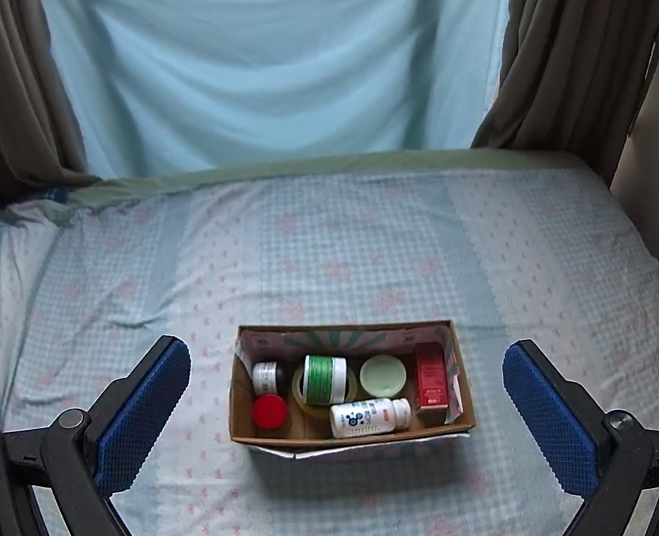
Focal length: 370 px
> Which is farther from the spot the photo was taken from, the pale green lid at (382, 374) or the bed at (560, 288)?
The bed.
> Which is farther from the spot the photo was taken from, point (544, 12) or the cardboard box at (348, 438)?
Point (544, 12).
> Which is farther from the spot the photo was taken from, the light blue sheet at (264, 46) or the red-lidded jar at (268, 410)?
The light blue sheet.
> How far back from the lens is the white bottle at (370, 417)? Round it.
46 cm.
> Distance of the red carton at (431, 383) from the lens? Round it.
51 cm.
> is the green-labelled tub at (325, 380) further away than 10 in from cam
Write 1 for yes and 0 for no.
1
